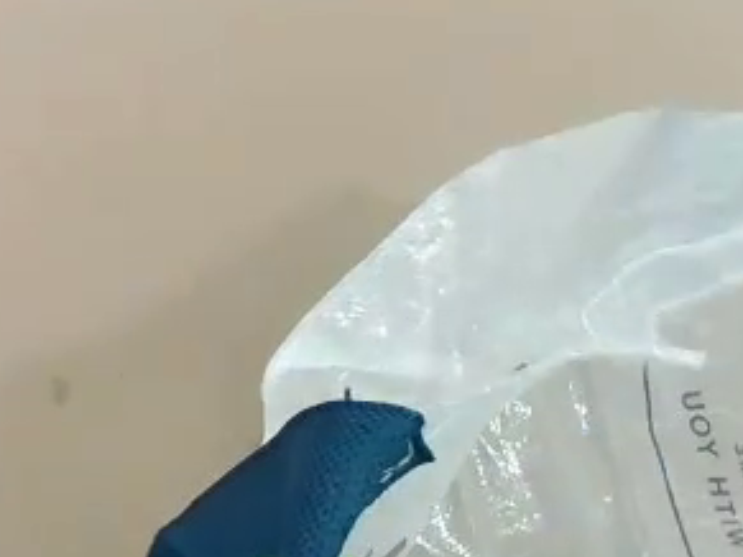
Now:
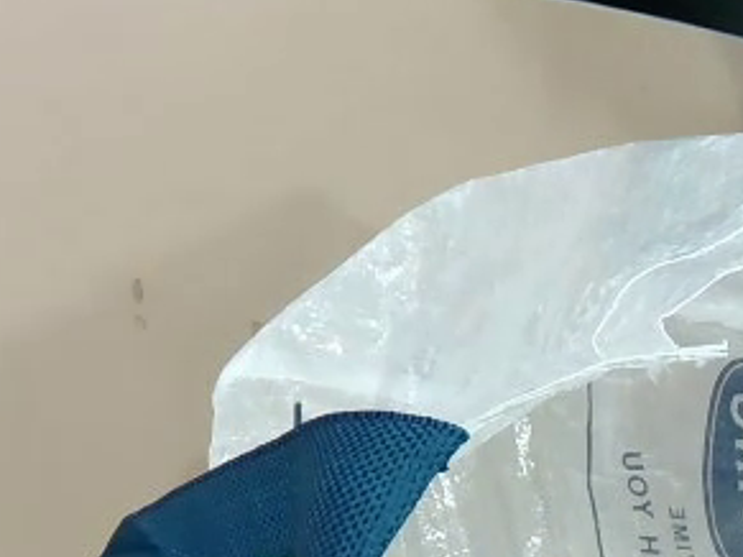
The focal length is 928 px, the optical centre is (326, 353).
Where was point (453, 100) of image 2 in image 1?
[240, 82]
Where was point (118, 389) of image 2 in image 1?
out of view
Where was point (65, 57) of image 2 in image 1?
out of view
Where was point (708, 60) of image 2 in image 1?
out of view
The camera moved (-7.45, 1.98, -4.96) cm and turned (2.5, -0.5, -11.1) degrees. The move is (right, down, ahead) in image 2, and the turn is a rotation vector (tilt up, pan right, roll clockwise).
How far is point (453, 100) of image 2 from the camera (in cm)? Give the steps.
Same point in image 1: (240, 82)
Lens distortion: too large to triangulate
Depth by eye: about 44.3 cm
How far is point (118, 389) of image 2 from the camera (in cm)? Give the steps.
Same point in image 1: out of view, so can't triangulate
Depth by eye: about 39.7 cm
